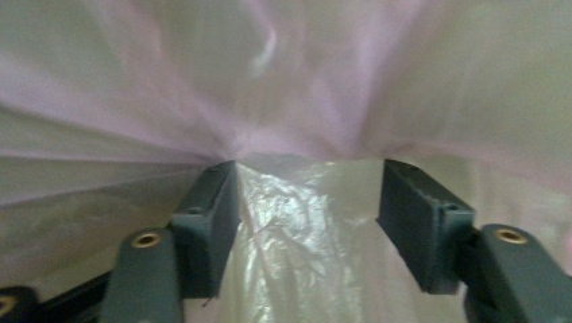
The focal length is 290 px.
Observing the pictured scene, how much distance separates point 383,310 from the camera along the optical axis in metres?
0.17

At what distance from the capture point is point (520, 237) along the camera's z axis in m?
0.07

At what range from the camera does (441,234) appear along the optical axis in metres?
0.07

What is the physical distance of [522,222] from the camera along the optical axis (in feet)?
0.56

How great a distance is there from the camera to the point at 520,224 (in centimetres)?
16.9

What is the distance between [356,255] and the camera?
0.563 ft

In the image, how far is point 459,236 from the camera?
2.90 inches

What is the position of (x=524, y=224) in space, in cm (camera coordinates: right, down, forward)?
(13.8, 3.7, 16.9)

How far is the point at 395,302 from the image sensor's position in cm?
16.8

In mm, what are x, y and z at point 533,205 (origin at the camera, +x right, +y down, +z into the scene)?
(145, 26, 170)

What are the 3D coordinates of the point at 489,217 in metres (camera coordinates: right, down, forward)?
(0.120, 0.033, 0.171)

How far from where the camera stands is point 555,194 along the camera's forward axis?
0.554 feet
